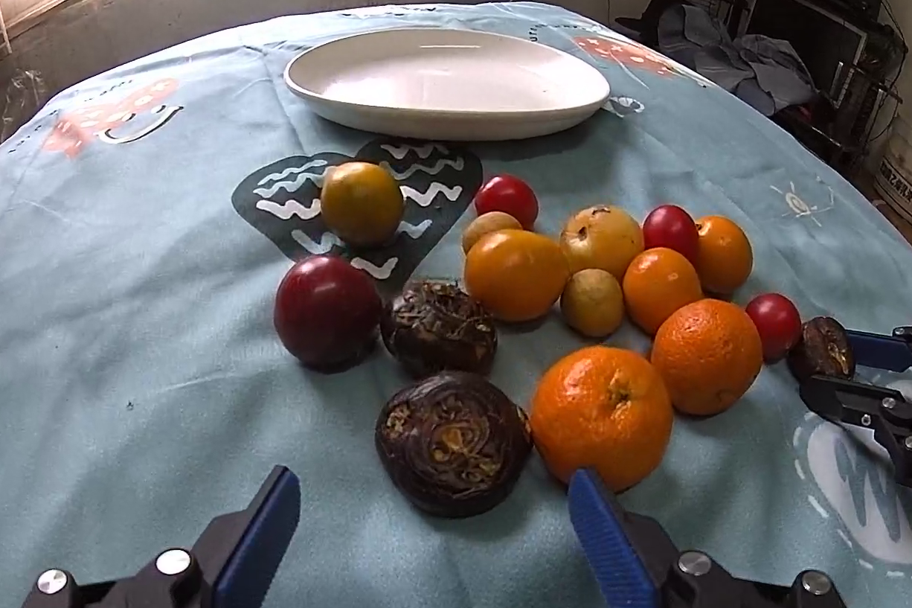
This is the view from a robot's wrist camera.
In this wrist-camera image, is the light blue cloth at x=88, y=385 closer to the camera than the white plate at x=410, y=82 or farther from it?
Closer.
If a person carried the dark brown wrinkled fruit at x=451, y=438 to the small red tomato at x=505, y=193, would they be moving it farther from the camera or closer to the camera?
Farther.
Against the light blue cloth at x=88, y=385, is the small red tomato at x=505, y=193 positioned right or left in this shot?
Right.
Moving the light blue cloth at x=88, y=385 horizontally to reach the white plate at x=410, y=82: right or left?
Right.
When the dark brown wrinkled fruit at x=451, y=438 is moved to the light blue cloth at x=88, y=385, does it go right or left in the photo?
Left.
